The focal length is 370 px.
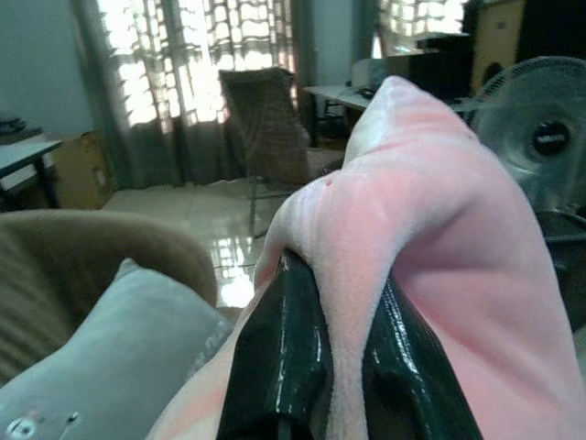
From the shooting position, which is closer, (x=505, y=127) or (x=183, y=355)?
(x=183, y=355)

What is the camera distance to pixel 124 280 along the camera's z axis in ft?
2.18

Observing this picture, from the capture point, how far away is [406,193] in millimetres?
83

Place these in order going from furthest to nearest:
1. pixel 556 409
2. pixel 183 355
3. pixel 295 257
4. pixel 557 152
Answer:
pixel 557 152 > pixel 183 355 > pixel 556 409 > pixel 295 257

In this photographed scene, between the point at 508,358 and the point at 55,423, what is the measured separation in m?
0.50

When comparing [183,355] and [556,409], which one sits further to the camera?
[183,355]

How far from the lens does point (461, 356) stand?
4.11 inches

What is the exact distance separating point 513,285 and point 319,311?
7.6 centimetres

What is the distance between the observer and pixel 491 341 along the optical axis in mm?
107

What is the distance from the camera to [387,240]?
0.07m

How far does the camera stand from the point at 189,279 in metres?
0.78

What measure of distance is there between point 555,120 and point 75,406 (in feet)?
4.13

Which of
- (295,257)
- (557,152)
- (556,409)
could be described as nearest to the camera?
(295,257)

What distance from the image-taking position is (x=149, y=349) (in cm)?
54.7

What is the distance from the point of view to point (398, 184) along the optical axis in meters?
0.08

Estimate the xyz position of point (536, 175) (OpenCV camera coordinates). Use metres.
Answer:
(0.698, -0.135, 1.078)

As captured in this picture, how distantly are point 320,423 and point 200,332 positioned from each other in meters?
0.61

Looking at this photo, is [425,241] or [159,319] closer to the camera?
[425,241]

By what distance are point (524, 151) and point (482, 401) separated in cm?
118.1

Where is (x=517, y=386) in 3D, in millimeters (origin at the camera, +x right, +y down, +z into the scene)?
(62, 46, 104)

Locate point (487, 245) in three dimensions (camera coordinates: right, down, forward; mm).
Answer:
(55, 7, 107)

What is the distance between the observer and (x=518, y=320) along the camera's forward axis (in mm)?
110

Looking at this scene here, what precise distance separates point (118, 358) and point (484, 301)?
531mm
